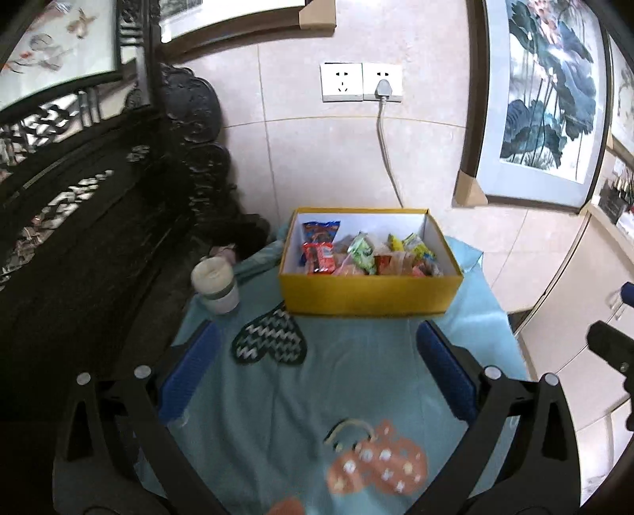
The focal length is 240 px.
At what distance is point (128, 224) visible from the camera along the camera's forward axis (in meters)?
0.334

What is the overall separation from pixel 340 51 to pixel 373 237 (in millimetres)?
420

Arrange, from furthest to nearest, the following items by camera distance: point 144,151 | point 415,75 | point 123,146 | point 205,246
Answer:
point 205,246 > point 415,75 > point 144,151 > point 123,146

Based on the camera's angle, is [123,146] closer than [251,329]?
Yes

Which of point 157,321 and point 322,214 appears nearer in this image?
point 157,321

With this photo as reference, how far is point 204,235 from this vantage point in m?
0.564

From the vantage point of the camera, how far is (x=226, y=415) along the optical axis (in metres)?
0.309

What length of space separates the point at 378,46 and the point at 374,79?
8.0 centimetres

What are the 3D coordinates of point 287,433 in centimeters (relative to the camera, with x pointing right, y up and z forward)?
(-4.6, -28.1, 29.2)

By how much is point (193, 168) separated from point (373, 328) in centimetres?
50.4

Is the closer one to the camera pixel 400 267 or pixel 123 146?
pixel 123 146

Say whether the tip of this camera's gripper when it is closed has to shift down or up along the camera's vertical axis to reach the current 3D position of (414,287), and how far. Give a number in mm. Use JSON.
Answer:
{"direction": "down", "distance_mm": 28}

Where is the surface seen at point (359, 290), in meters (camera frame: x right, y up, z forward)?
(0.072, -0.066, 0.401)

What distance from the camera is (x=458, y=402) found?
0.063 metres

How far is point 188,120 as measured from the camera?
1.290 ft

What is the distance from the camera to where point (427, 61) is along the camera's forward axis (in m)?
0.365

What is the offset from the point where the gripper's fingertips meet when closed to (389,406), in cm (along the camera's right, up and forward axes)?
(11.6, -21.5, 18.8)

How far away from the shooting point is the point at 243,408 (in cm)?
32.4

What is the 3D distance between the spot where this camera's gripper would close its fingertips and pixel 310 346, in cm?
32.0

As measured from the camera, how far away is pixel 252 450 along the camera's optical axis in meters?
0.267

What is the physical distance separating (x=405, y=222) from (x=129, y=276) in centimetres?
60.4

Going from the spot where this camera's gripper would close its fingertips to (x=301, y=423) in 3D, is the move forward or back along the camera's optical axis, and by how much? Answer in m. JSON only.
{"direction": "forward", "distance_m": 0.176}

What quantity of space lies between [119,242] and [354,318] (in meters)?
0.459

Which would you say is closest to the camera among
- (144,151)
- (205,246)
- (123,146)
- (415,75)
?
(123,146)

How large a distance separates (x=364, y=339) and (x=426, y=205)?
1.289 feet

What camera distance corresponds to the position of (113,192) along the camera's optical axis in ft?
0.943

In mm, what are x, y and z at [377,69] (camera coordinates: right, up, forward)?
(125, 378, 390)
